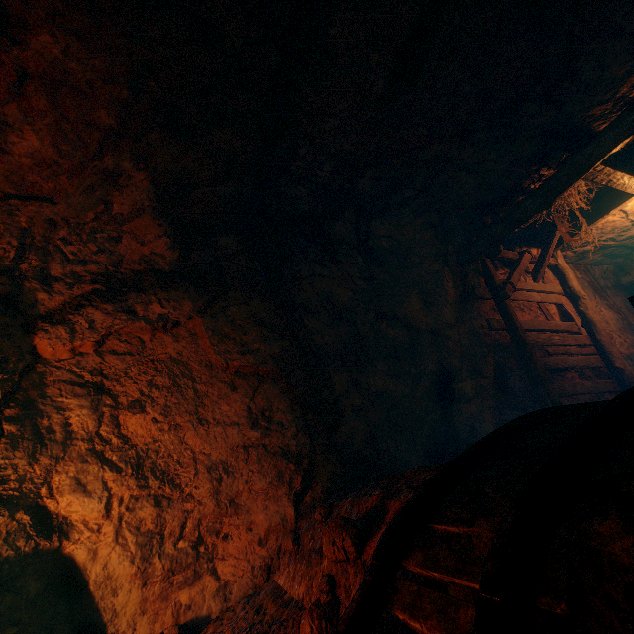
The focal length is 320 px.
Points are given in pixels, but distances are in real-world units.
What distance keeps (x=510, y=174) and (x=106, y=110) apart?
6173 millimetres

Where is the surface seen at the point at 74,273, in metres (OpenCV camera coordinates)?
(-2.95, -0.52, 3.86)

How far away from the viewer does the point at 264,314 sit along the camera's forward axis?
4.65 m

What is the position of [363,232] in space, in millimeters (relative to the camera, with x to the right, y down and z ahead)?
(906, -1666, 6234)

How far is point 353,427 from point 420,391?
1.89 meters

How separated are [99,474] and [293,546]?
7.10ft

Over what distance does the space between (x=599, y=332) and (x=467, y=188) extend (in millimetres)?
4340

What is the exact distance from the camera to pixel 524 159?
217 inches

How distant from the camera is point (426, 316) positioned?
6.11 m

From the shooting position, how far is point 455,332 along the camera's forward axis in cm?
603

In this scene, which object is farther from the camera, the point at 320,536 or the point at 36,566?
the point at 36,566

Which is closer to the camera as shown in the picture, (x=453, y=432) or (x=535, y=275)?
(x=453, y=432)

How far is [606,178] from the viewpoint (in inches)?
219

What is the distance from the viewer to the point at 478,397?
5.82 m

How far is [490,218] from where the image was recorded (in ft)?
22.3

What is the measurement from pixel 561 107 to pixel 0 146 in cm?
695

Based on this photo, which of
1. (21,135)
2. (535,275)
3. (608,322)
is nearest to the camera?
(21,135)

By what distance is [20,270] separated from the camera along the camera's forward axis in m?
3.50

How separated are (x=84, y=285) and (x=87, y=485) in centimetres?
227

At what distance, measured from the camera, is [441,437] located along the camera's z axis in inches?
204

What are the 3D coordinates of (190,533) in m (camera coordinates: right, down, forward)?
(-1.32, 2.26, 3.31)

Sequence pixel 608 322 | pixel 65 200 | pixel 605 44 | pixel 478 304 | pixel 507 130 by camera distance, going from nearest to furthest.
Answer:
pixel 65 200 → pixel 605 44 → pixel 507 130 → pixel 478 304 → pixel 608 322

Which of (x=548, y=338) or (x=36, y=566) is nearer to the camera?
(x=36, y=566)
